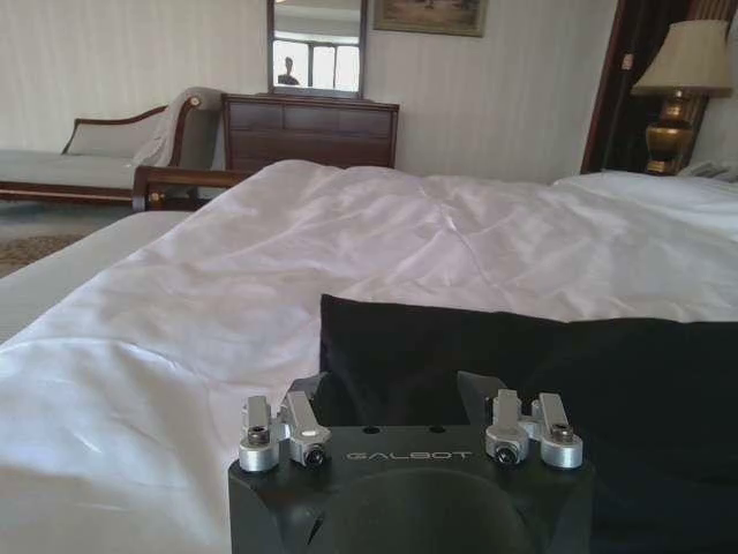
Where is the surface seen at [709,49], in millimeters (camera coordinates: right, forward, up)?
(1585, 2116, 1096)

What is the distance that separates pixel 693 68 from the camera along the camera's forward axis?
83.85 inches

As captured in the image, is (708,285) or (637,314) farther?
(708,285)

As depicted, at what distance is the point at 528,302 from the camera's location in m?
0.54

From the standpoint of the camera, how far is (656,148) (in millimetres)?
2373

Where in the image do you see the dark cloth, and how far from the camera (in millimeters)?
[554,369], 360 millimeters

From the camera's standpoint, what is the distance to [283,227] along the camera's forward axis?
785 millimetres

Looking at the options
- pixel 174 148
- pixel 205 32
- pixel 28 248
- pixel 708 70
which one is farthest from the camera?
pixel 205 32

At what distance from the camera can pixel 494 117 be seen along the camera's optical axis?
11.564 feet

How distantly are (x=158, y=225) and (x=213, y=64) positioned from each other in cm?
239.5

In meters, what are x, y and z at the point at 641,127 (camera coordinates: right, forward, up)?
(1.998, 3.334, 1.150)

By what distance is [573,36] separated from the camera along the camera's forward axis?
335.1 centimetres

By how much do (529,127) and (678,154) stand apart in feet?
4.51

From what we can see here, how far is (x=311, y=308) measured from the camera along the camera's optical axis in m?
0.47

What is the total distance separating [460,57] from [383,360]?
11.609 feet

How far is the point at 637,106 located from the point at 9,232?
4.28 m

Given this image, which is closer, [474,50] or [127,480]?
[127,480]

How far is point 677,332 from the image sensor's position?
17.18 inches
